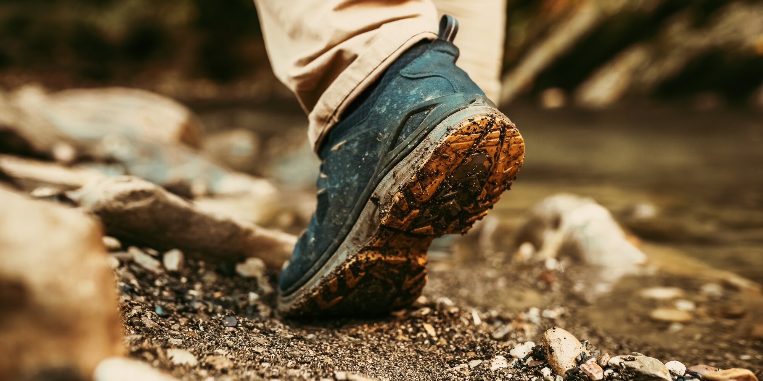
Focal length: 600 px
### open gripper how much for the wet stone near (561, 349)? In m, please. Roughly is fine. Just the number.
0.03

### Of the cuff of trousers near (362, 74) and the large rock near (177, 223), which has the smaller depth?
cuff of trousers

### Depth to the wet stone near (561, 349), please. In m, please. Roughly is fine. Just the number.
0.48

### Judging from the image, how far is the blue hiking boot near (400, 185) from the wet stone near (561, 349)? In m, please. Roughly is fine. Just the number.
0.18

